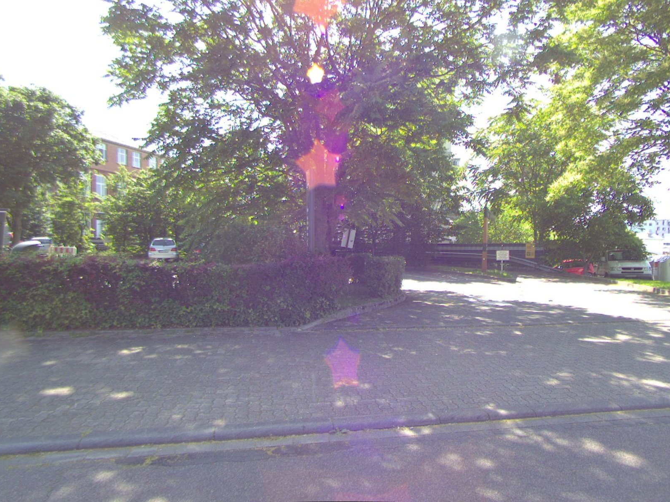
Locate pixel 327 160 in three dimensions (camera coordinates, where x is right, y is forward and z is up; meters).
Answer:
(-0.22, 12.03, 2.54)

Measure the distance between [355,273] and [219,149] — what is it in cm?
629

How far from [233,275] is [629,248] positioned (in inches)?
838

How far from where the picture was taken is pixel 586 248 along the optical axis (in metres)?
20.8

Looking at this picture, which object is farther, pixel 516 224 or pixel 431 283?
pixel 516 224

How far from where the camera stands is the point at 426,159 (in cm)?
843

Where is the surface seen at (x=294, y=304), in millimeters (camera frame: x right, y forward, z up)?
(-682, 7019, -872)

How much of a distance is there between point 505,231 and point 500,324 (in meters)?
25.2

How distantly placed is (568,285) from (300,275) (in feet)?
40.1

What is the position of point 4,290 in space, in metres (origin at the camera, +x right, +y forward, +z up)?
(-4.80, 6.14, -0.55)

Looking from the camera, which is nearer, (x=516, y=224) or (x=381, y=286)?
(x=381, y=286)

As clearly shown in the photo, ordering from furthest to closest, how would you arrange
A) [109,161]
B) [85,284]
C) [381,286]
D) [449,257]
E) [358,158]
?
[109,161], [449,257], [381,286], [358,158], [85,284]

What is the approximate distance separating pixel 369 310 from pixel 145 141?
22.2ft

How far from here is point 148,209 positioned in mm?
31448

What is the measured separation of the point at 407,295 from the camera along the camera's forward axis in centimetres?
1154

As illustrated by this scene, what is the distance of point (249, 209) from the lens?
12.4 metres

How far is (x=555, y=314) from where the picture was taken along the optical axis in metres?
8.47

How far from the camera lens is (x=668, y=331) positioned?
287 inches

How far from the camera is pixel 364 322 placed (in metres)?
7.37

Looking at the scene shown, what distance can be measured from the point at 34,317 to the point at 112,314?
1.06m

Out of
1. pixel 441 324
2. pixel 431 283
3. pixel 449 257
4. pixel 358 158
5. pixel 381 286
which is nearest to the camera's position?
pixel 441 324

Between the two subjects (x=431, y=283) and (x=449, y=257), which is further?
(x=449, y=257)

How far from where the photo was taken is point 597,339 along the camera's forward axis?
6.67 meters
